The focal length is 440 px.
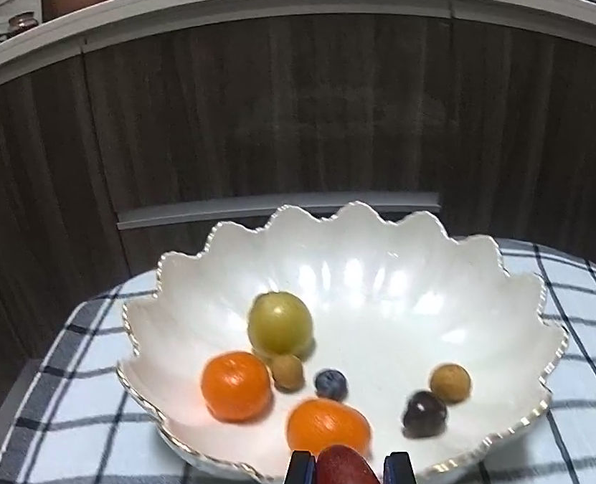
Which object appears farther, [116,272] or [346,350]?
[116,272]

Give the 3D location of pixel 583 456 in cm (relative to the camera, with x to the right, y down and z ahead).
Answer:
(18.0, 12.6, 21.0)

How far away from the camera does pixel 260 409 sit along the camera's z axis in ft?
0.847

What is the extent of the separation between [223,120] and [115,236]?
0.306m

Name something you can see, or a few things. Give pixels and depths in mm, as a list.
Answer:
- scalloped white bowl (427, 267): 360 mm

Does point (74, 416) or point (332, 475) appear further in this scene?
point (74, 416)

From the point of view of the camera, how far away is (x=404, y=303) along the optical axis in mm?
358

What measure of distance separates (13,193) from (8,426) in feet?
1.791

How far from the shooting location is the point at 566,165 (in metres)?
0.685

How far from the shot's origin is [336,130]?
70.2 centimetres

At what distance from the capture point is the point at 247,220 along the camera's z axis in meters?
0.774

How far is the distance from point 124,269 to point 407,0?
0.698 metres

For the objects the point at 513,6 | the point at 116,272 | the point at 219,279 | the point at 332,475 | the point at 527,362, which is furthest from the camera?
the point at 116,272

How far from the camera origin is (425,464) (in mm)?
214

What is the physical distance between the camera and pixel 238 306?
35.7 centimetres

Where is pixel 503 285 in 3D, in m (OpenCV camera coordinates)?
(0.152, 0.028, 0.303)

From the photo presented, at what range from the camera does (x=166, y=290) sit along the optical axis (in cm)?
31.6

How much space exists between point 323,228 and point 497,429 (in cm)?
23.8
